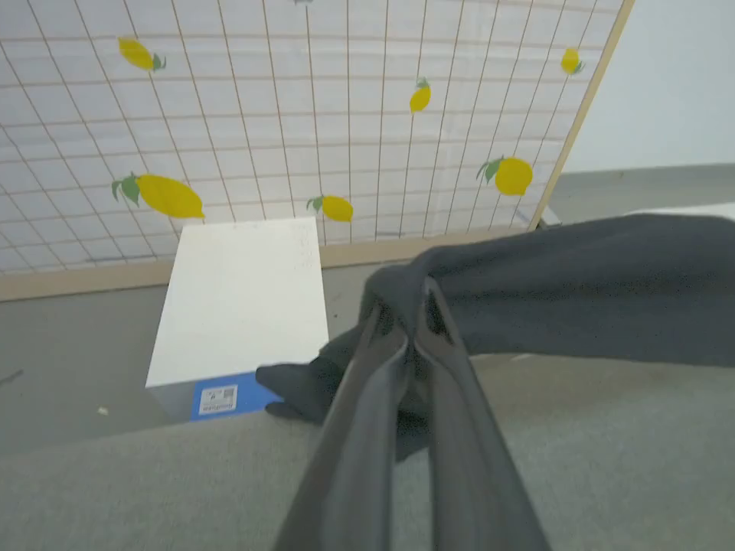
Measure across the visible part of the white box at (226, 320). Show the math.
True size ~ 22.5 cm
Edges: (159, 325), (326, 313)
Size in the image = sqrt((326 - 159)**2 + (325 - 313)**2) = 167 px
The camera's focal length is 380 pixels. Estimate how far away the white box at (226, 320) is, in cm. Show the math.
Distance = focal length * true size / size in the image = 380 * 22.5 / 167 = 51.2 cm
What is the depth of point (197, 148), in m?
0.542
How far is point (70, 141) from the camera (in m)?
0.493
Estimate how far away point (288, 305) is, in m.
0.544
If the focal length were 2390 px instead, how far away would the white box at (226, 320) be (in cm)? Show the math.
Distance = focal length * true size / size in the image = 2390 * 22.5 / 167 = 322.0 cm
